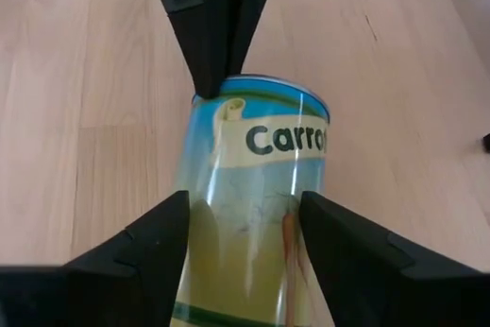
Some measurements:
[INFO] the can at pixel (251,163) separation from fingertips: 1.6 cm
